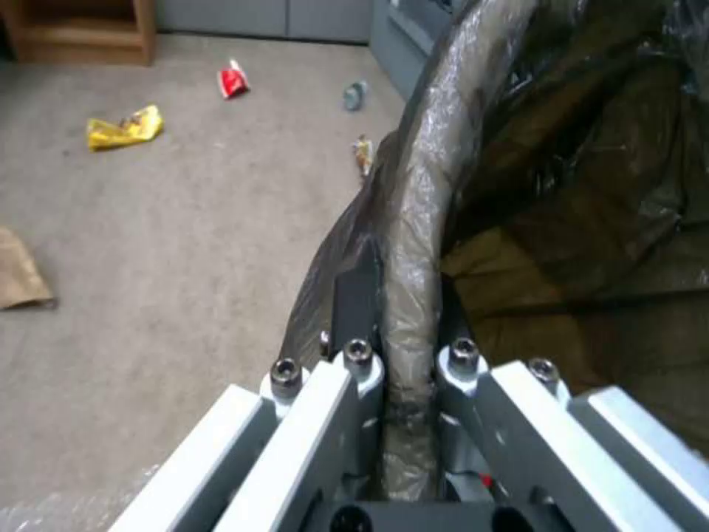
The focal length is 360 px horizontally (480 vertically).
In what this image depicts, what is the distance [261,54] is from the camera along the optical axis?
4.879ft

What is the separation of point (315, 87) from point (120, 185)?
29.80 inches

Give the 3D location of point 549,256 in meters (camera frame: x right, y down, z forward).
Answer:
(0.124, -0.006, 0.225)

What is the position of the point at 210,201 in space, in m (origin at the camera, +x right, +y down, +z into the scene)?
(-0.348, -0.122, 0.873)

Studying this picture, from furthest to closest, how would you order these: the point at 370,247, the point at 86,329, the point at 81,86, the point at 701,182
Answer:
the point at 81,86
the point at 86,329
the point at 701,182
the point at 370,247

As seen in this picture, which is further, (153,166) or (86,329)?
(153,166)

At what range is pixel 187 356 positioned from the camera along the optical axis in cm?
61.8

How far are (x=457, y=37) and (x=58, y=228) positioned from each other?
2.969 feet

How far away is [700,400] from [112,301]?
0.78 meters

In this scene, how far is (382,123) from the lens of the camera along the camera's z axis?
125.4 centimetres

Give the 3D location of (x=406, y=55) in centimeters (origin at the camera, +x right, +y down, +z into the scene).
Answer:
(20.4, -60.6, 135.4)

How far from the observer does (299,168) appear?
101.4 cm

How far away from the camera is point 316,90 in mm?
1349

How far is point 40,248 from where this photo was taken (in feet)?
2.32

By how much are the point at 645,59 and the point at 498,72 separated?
0.10 m

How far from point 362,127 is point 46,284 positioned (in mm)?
906

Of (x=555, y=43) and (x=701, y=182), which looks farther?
(x=701, y=182)

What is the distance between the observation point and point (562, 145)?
0.644 ft

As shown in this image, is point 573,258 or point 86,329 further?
point 86,329

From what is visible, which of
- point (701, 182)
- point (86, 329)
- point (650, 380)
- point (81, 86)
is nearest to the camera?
point (701, 182)

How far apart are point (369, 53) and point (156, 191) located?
1.17 m

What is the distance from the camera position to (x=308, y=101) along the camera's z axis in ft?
4.20

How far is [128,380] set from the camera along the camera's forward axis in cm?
57.5
